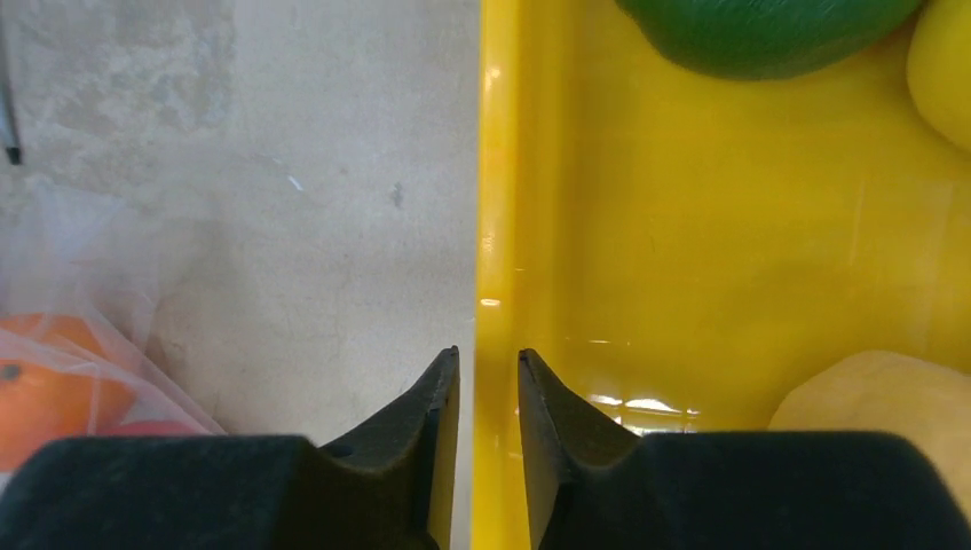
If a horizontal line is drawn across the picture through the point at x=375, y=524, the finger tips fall above it.
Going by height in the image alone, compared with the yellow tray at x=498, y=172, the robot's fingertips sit lower.
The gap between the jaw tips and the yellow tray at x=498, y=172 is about 5.8 cm.
